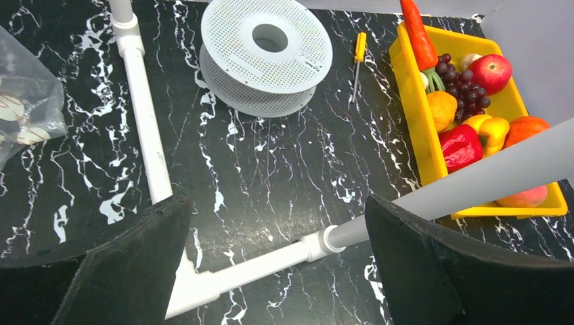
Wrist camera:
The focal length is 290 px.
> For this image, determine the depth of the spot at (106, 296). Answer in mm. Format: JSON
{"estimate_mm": 78}
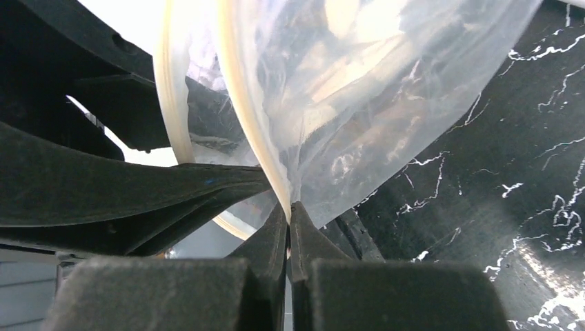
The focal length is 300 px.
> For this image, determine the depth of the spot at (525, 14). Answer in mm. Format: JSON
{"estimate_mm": 226}
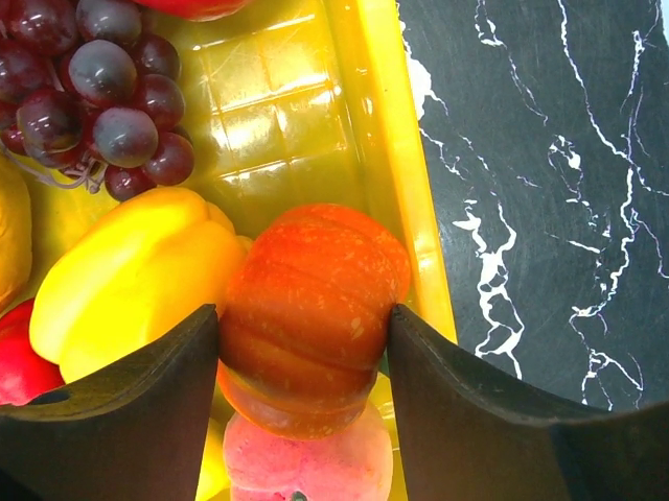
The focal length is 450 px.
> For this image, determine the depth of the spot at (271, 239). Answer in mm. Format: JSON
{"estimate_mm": 140}
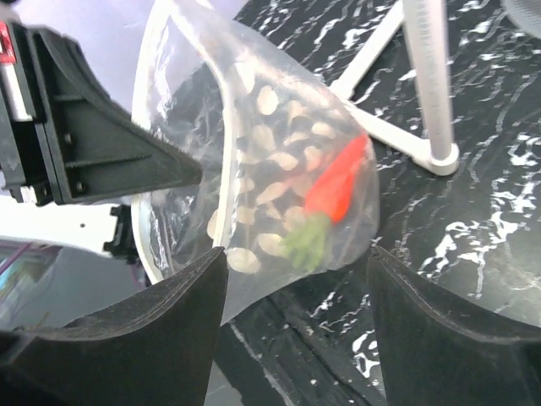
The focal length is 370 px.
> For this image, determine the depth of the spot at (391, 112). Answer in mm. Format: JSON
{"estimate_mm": 506}
